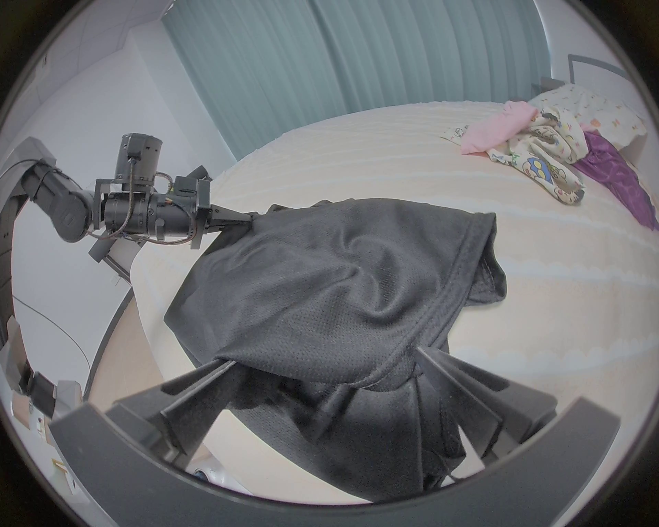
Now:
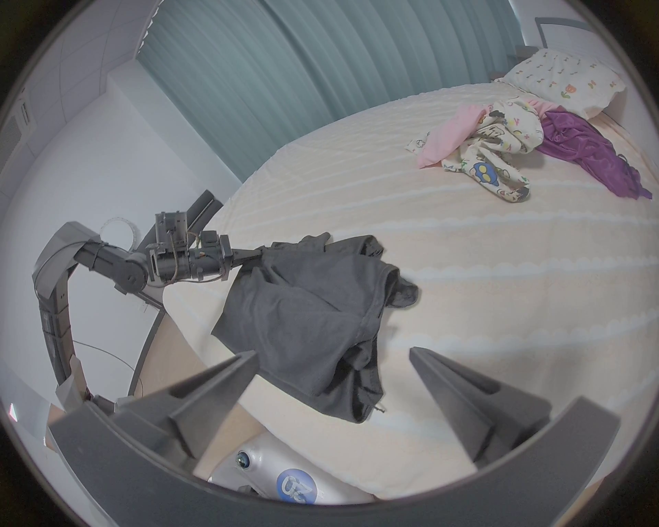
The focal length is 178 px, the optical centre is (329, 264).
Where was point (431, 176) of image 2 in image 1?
[478, 163]
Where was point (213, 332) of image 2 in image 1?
[165, 318]
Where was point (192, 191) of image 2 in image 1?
[185, 164]
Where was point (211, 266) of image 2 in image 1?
[177, 221]
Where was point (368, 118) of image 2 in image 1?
[388, 113]
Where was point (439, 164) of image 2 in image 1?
[484, 153]
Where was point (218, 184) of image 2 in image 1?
[214, 161]
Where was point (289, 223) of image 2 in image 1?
[293, 191]
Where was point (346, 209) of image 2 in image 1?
[374, 179]
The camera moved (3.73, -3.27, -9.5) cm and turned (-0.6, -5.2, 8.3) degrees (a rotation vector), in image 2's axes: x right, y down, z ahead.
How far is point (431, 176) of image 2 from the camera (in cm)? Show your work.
Same point in image 1: (478, 163)
Lens distortion: too large to triangulate
Depth by eye ≈ 27.2 cm
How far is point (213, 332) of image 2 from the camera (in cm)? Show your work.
Same point in image 1: (165, 318)
Lens distortion: too large to triangulate
Depth by eye ≈ 29.2 cm
